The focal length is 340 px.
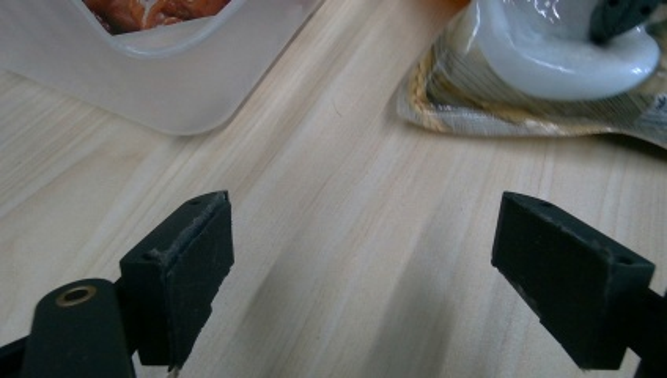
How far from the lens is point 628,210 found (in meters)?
0.139

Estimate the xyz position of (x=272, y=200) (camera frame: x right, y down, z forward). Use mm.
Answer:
(-24, 5, 137)

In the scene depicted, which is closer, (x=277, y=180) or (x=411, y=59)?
(x=277, y=180)

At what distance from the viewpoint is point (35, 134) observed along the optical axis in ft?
0.488

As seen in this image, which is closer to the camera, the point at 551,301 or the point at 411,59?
the point at 551,301

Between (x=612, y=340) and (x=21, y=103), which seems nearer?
(x=612, y=340)

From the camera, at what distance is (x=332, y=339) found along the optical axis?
113mm

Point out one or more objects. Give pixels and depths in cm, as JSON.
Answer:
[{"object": "packet", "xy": [445, 96], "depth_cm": 14.8}]

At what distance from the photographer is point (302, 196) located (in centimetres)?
13.8

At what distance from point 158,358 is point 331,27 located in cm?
17.7

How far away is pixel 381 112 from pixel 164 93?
92mm

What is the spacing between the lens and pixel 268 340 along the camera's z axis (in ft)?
0.370

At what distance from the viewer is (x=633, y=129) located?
5.55 inches

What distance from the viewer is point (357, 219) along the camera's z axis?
13.4cm

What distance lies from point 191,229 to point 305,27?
0.500ft

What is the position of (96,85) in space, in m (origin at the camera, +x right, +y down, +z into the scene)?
(-0.088, -0.039, 0.126)

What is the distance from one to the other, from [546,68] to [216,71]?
0.127m

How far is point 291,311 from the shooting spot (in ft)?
0.385
